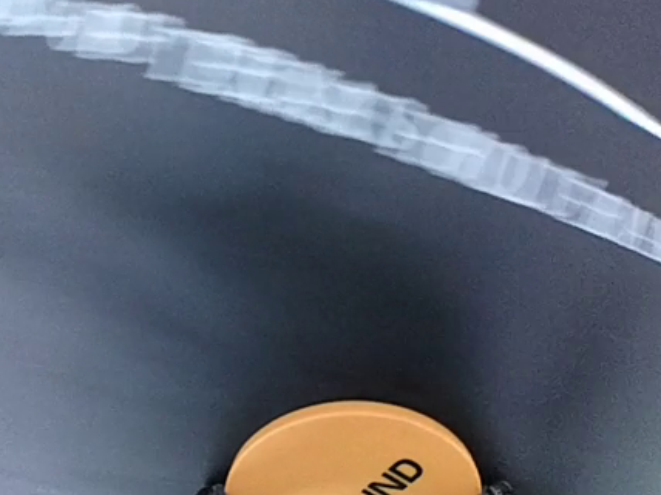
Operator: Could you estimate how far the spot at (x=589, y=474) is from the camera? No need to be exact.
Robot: 10 centimeters or so.
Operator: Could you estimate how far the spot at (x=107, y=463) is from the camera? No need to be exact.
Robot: 9 centimeters or so.
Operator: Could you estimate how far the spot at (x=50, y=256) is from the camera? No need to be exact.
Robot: 8 centimeters or so.
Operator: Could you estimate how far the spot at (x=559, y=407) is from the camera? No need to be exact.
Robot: 9 centimeters or so.
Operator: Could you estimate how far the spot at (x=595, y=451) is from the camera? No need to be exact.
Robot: 10 centimeters or so.
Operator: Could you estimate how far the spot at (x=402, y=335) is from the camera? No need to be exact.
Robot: 8 centimeters or so.
